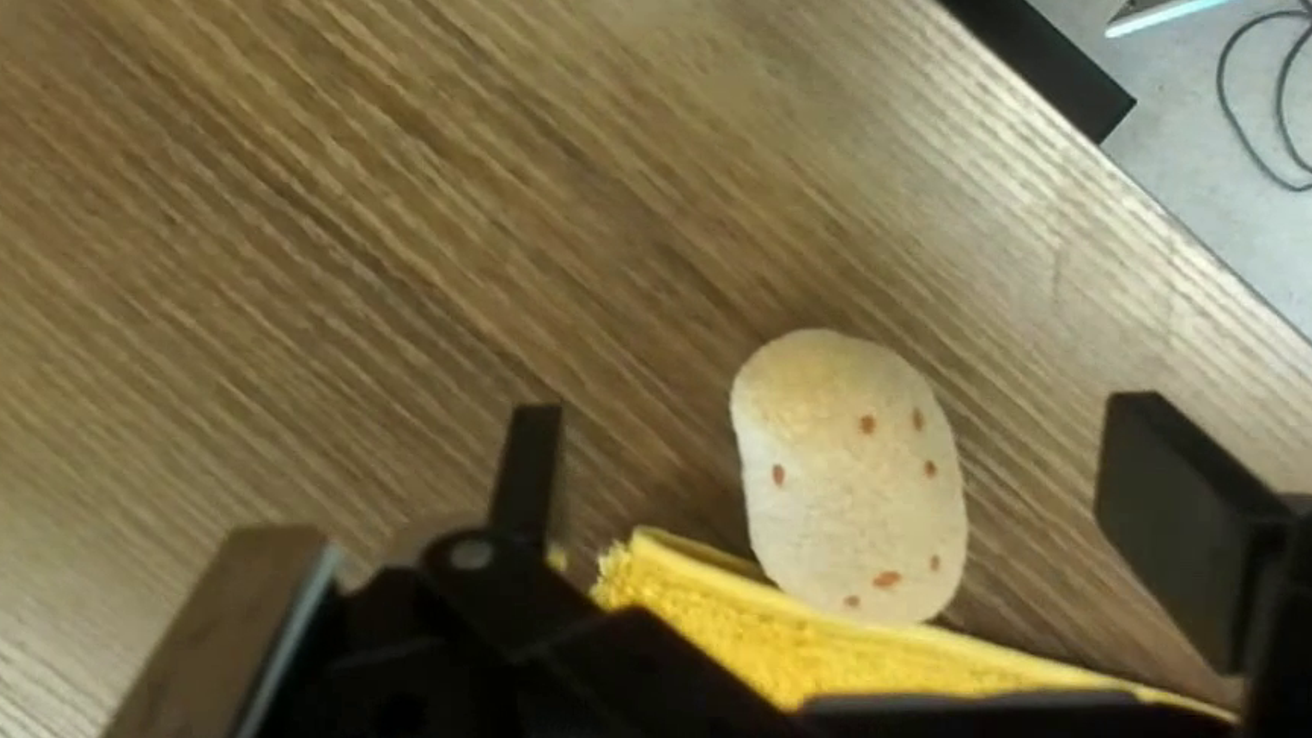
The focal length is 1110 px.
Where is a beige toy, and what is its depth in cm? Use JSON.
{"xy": [854, 488], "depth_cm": 19.5}
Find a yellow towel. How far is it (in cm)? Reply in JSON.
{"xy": [807, 655], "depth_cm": 22.0}
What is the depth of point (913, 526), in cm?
19.7
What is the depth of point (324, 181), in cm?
21.7
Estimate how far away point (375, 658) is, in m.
0.103
